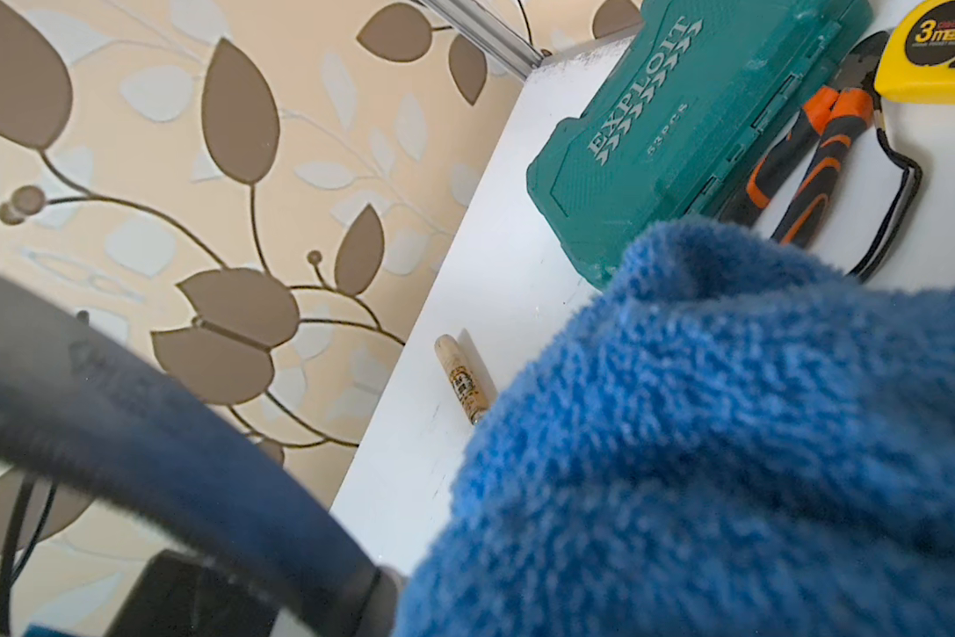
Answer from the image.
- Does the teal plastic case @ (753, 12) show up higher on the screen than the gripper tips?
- yes
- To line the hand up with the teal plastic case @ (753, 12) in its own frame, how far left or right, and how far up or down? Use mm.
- right by 143 mm; up by 43 mm
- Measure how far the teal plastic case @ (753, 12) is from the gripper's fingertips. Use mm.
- roughly 369 mm
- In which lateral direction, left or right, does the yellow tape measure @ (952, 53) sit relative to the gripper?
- right
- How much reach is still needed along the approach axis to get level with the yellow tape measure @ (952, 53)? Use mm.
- roughly 239 mm
